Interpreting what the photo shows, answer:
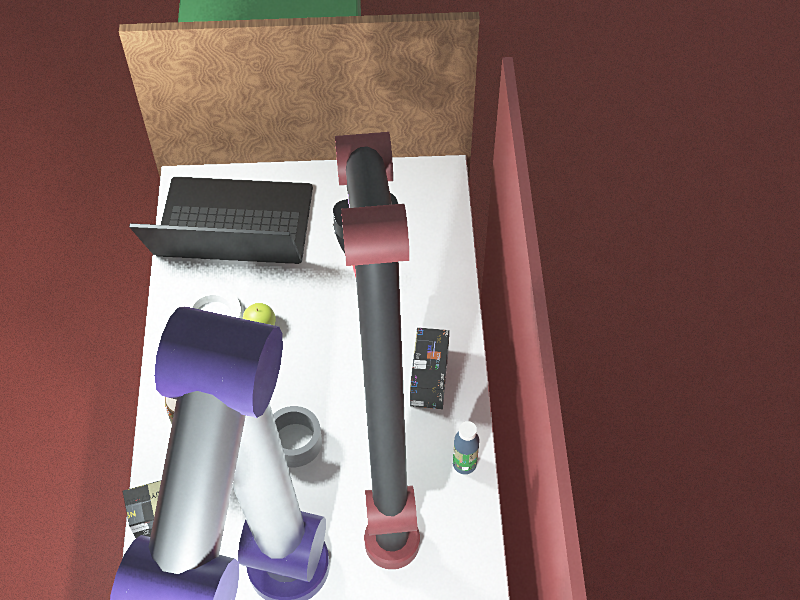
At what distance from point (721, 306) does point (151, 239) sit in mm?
1615

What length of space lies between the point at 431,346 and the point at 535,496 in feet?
1.082

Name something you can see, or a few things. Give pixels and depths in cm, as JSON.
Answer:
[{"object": "laptop", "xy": [231, 212], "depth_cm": 234.9}, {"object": "box", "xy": [429, 368], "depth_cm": 206.5}]

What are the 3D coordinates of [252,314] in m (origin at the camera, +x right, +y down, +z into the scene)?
(-0.280, 0.027, 2.155)

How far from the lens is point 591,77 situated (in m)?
3.553

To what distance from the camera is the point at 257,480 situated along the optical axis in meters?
1.508

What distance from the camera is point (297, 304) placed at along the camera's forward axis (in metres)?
2.235

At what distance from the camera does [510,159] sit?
217.5 centimetres

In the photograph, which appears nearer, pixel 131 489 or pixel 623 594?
pixel 131 489

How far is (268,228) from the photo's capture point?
2325 millimetres

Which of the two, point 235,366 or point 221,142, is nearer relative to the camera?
point 235,366

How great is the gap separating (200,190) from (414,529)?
36.72 inches

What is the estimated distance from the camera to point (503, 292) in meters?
2.392

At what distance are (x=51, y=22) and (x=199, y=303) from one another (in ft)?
6.234

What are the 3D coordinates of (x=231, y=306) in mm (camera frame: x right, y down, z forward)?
(-327, 13, 2205)

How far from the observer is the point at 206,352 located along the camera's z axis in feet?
4.095

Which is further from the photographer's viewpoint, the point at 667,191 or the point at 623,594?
the point at 667,191

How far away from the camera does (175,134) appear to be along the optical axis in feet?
7.735
